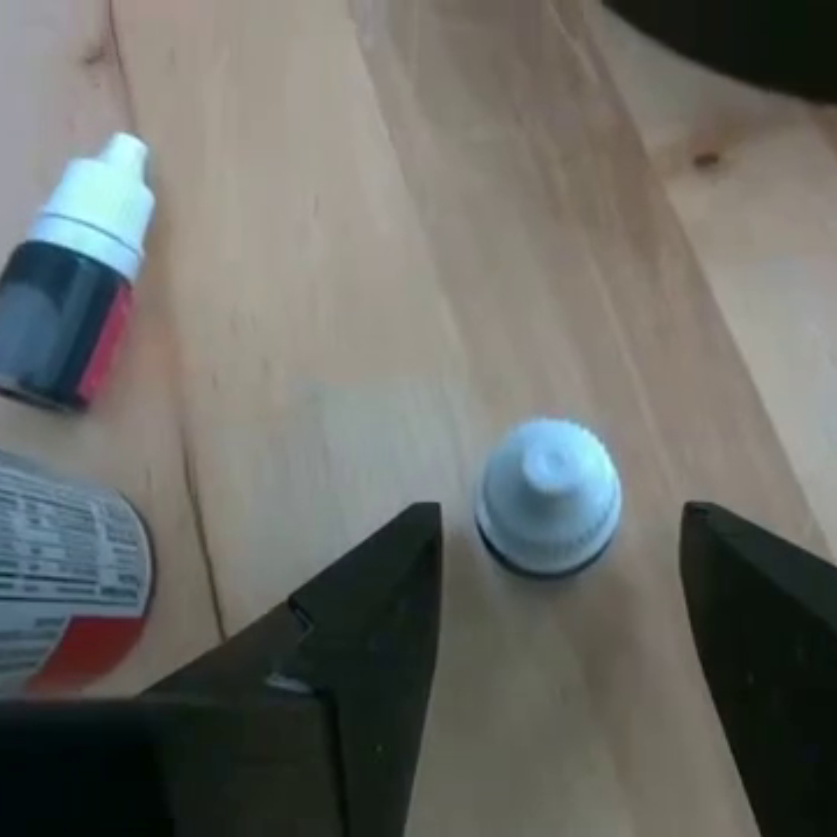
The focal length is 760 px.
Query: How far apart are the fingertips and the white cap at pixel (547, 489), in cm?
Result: 2.8
